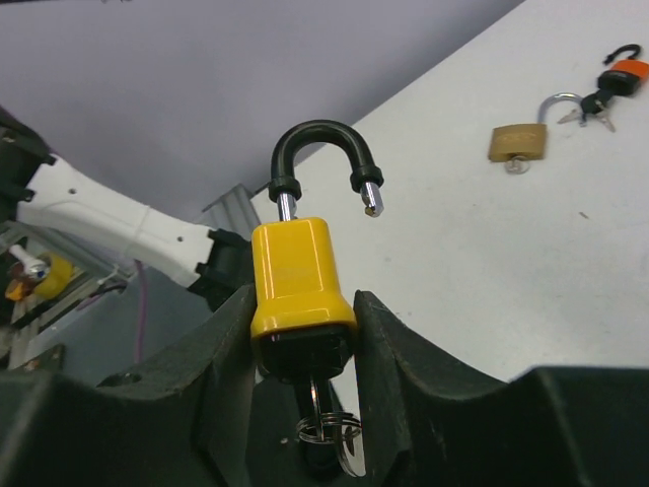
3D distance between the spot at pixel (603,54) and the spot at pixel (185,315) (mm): 719
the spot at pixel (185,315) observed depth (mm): 698
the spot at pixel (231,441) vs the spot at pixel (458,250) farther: spot at pixel (458,250)
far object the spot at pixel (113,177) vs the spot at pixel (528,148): spot at pixel (113,177)
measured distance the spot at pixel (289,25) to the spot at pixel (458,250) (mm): 427
